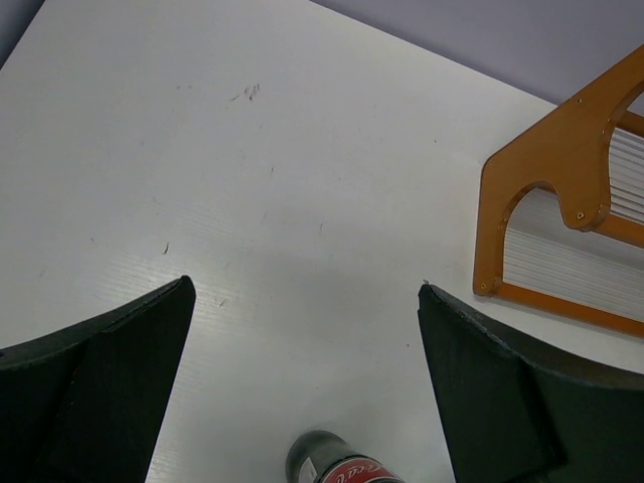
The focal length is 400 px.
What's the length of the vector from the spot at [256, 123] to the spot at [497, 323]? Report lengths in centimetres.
~41.4 centimeters
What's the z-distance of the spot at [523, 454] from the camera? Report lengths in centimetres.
~7.3 centimeters
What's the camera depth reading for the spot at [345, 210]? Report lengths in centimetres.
~46.2 centimeters
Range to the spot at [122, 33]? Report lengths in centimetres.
~45.2 centimeters
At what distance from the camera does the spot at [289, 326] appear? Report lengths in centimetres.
~41.0 centimeters
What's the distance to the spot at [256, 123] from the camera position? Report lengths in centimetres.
~46.3 centimeters
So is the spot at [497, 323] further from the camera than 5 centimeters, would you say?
yes
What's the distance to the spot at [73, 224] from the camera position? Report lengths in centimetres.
~38.4 centimeters
